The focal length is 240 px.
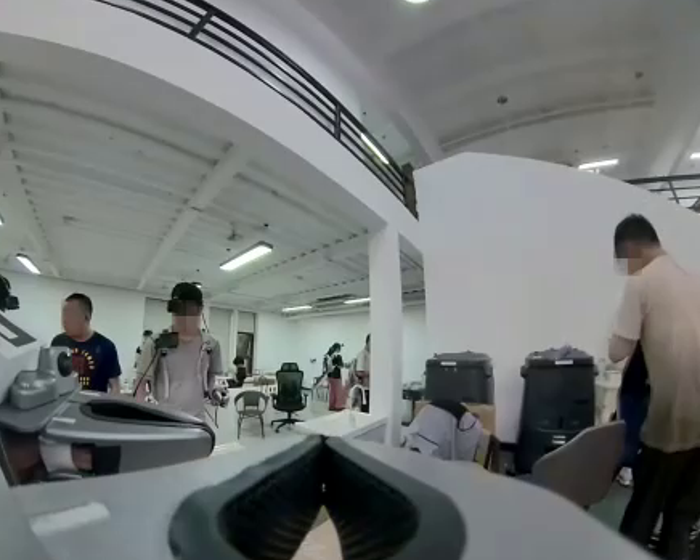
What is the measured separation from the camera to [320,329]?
563.4 cm

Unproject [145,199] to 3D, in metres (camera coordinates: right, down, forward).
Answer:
(-2.051, -0.907, 1.968)

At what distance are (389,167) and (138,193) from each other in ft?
9.898

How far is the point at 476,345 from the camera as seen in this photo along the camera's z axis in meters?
2.422

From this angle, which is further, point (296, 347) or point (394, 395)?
point (296, 347)

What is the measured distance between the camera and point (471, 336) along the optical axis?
248.5 centimetres

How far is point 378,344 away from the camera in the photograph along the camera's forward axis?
2.168 meters

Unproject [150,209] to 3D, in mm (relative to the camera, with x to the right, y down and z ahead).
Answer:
(-2133, -853, 2126)

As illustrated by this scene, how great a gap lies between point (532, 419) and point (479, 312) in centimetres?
127.2

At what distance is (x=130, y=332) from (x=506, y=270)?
6.499 metres

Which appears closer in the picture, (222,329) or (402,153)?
(222,329)

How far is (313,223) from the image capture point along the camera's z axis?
2850 mm

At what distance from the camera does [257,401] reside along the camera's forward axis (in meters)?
3.343

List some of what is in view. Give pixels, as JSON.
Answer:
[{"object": "hall", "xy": [679, 366]}]

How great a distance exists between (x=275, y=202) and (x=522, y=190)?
2765 mm

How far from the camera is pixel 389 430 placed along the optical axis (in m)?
1.871

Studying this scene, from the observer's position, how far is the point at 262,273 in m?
4.244

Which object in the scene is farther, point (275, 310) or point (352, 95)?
point (275, 310)
